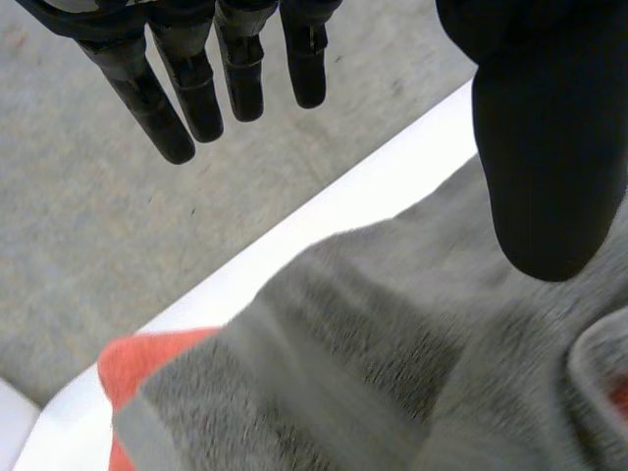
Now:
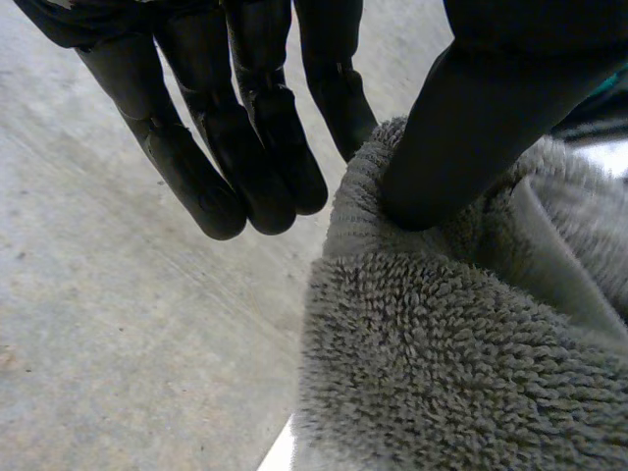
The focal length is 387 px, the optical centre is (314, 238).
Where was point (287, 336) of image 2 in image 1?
[304, 138]
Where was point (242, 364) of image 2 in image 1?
[253, 148]
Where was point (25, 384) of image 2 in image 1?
[34, 74]
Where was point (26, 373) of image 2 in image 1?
[36, 63]
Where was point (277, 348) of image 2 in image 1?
[291, 147]
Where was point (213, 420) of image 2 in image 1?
[210, 189]
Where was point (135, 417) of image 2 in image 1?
[136, 154]
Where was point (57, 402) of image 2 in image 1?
[63, 107]
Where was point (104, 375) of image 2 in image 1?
[114, 99]
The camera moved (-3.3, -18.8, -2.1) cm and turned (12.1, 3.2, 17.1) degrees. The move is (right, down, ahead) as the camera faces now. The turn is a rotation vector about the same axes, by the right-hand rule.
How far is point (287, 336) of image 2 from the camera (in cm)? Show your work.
Match in image 1: (304, 138)
Lens distortion: small
Corrected for the turn = (304, 138) rotated by (-12.1, -3.2, -17.1) degrees = (267, 231)
Disparity in y = 231 - 336 = -105 px
Pixels from centre = 231 - 238 = -7 px
Depth = (focal length · move down - pixels from centre · move ahead) / disparity = (387 · (-18.8) - (-7) · (-2.1)) / (-105) = (-7275.6 - 14.7) / (-105) = -7290.3 / (-105) = 69.4 cm
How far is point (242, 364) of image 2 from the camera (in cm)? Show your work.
Match in image 1: (253, 148)
Lens distortion: small
Corrected for the turn = (253, 148) rotated by (-12.1, -3.2, -17.1) degrees = (221, 254)
Disparity in y = 254 - 364 = -110 px
Pixels from centre = 254 - 238 = 16 px
Depth = (focal length · move down - pixels from centre · move ahead) / disparity = (387 · (-18.8) - 16 · (-2.1)) / (-110) = (-7275.6 - (-33.6)) / (-110) = -7242 / (-110) = 65.8 cm
